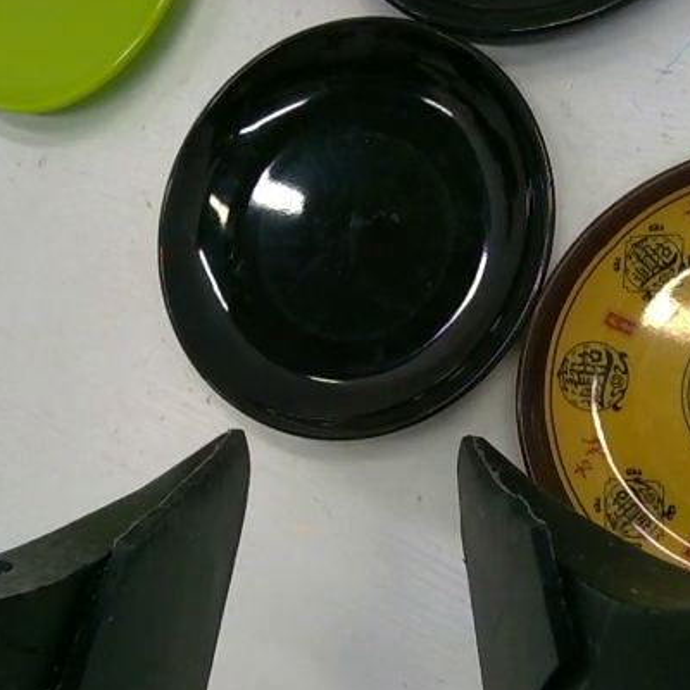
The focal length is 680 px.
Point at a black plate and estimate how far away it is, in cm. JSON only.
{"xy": [357, 211], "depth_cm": 25.1}
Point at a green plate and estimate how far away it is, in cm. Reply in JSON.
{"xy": [31, 30], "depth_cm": 31.0}
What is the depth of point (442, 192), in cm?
23.9
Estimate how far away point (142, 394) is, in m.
0.28
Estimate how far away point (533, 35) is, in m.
0.22
